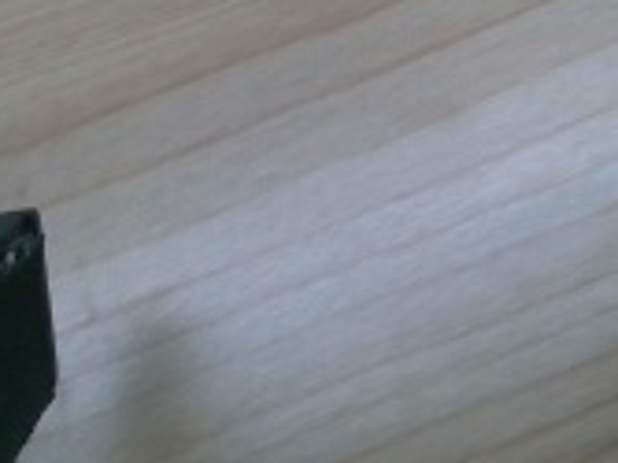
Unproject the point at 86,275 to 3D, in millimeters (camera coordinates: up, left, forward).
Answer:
(-7, 34, 124)

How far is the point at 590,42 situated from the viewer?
0.13 metres

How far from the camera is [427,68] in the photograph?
0.13 m

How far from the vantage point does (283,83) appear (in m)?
0.13

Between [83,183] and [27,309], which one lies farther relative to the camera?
[83,183]

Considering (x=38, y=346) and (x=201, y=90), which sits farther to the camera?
(x=201, y=90)

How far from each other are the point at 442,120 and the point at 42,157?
0.06 metres

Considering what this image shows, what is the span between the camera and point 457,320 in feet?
0.39

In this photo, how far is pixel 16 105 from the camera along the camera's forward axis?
131 mm

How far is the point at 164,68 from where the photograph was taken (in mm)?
131

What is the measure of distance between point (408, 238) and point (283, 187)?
0.02 meters

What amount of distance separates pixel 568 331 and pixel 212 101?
0.07m

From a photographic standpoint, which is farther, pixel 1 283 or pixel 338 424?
pixel 338 424

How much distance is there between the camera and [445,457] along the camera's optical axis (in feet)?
0.37

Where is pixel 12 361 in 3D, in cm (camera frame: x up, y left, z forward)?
(-1.3, 3.1, 8.5)

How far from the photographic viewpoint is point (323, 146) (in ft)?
0.41

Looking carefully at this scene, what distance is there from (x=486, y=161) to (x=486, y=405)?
0.121ft

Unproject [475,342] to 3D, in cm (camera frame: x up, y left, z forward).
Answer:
(-1.6, -2.4, 11.7)

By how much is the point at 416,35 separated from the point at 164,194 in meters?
0.05

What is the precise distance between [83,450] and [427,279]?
0.06 meters

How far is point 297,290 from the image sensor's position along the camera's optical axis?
121 mm
